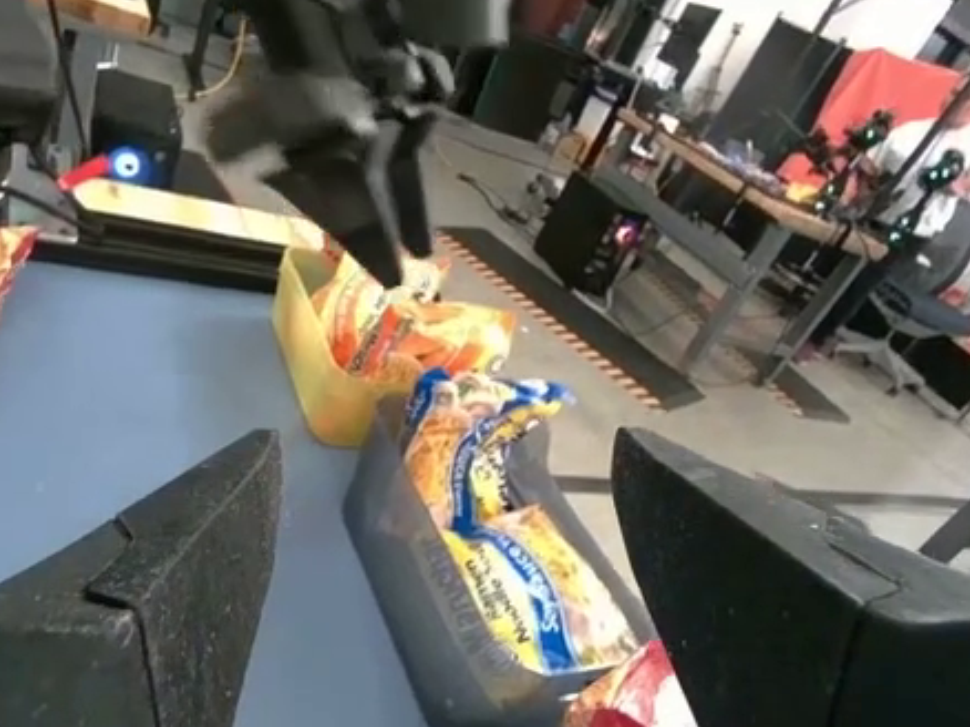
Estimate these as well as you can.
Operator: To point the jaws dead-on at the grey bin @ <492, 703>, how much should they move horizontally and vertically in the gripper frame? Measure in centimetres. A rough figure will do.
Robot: right 3 cm / down 22 cm
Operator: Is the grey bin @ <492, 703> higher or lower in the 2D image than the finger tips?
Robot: lower
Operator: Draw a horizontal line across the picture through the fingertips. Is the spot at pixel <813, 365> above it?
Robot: yes
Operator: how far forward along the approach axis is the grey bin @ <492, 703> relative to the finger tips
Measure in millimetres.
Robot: 159 mm
